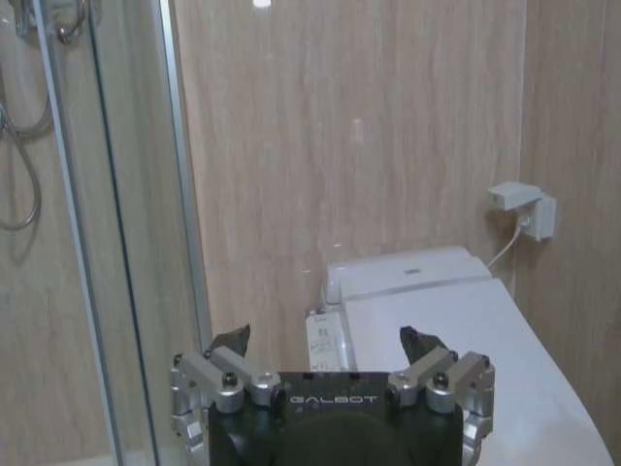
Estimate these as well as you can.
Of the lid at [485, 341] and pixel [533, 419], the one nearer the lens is pixel [533, 419].
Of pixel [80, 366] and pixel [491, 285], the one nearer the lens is pixel [491, 285].
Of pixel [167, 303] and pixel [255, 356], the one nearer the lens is pixel [167, 303].
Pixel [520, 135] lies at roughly 104.4 centimeters from the camera.
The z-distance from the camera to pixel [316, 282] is 105.4 centimeters.
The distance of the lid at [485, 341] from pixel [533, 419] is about 14.0 centimeters.
